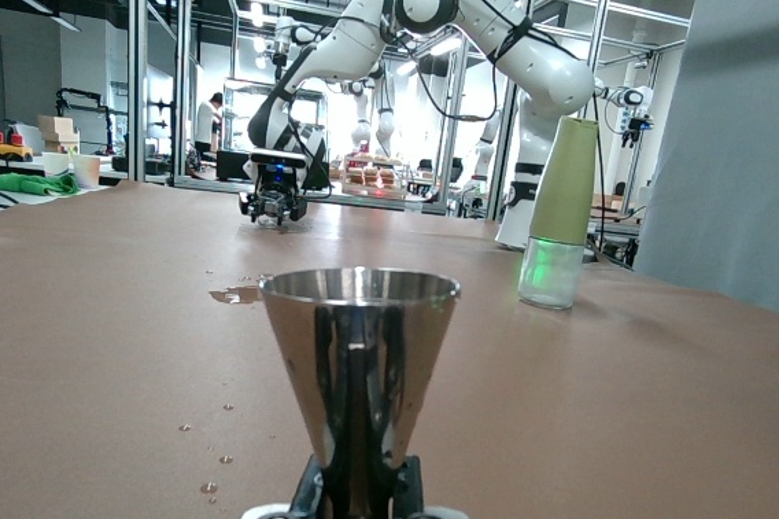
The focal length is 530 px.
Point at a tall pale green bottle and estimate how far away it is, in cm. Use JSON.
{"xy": [561, 214], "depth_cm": 64.7}
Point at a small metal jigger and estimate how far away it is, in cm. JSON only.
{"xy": [360, 331], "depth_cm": 10.0}
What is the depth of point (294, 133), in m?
1.195
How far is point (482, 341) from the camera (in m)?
0.506
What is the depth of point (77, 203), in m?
1.076
